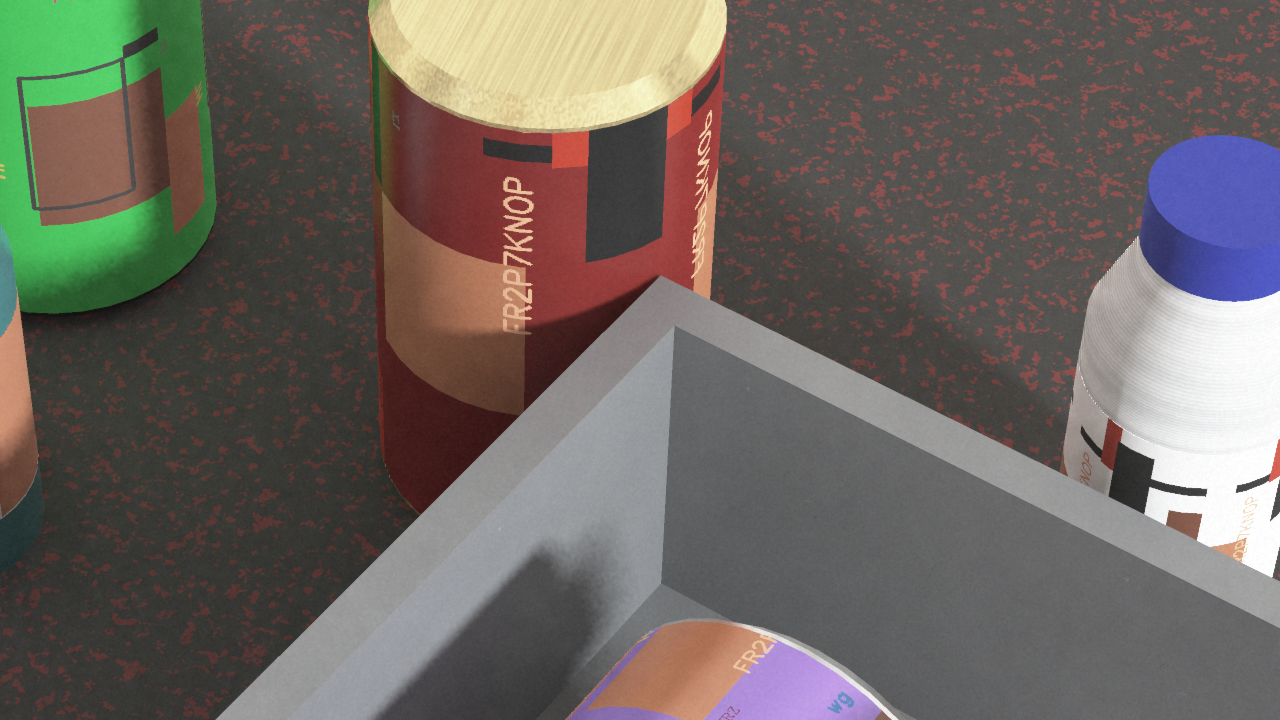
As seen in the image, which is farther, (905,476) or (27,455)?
(27,455)

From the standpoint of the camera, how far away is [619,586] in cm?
70.2

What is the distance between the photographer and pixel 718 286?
2.580 feet

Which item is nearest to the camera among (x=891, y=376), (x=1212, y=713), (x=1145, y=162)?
(x=1212, y=713)

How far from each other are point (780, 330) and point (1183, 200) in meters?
0.150

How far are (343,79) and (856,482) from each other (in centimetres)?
21.5

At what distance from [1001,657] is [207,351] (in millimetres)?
194

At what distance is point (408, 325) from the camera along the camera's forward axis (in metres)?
0.695

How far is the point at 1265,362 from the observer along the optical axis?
65.4cm

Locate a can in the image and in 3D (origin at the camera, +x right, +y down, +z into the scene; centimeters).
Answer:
(526, 200), at (-2.1, -2.9, 65.6)

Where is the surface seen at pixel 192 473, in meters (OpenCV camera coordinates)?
(-0.092, 0.023, 0.743)

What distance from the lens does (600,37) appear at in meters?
0.655

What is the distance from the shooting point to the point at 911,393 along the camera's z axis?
76.5 centimetres

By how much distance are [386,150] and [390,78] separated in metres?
0.020

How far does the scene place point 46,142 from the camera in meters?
0.733

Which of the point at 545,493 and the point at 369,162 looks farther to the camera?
the point at 369,162

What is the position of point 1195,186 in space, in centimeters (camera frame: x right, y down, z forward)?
(9.9, -3.1, 64.8)

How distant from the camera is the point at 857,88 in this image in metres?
0.834
